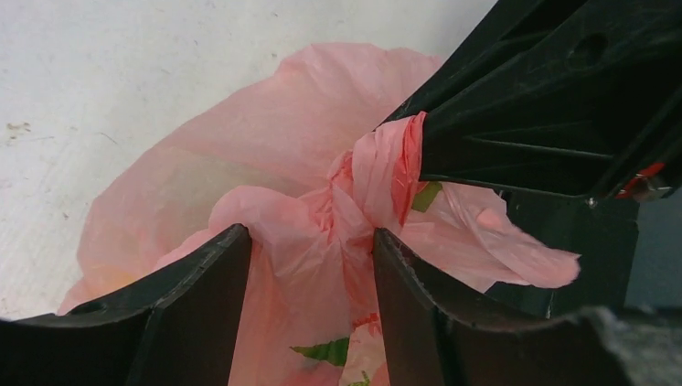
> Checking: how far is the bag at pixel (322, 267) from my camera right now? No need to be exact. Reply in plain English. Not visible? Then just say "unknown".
The z-distance from the camera to the bag at pixel (322, 267) is 15 cm.
